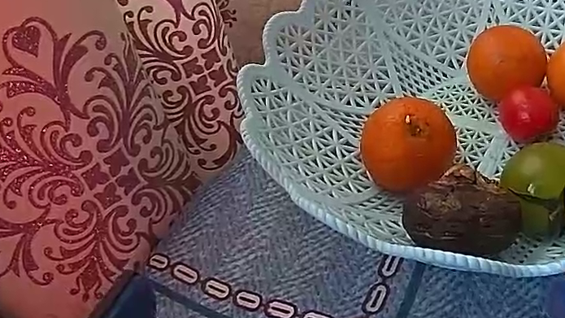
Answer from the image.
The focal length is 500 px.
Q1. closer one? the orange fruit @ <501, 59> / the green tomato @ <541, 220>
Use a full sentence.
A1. Between the orange fruit @ <501, 59> and the green tomato @ <541, 220>, the one more in the foreground is the green tomato.

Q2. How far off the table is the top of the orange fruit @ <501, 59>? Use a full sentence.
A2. The top of the orange fruit @ <501, 59> is 3.4 cm above the table.

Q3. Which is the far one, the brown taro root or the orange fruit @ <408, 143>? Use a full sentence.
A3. Measured from the camera, the farther of the brown taro root and the orange fruit @ <408, 143> is the orange fruit.

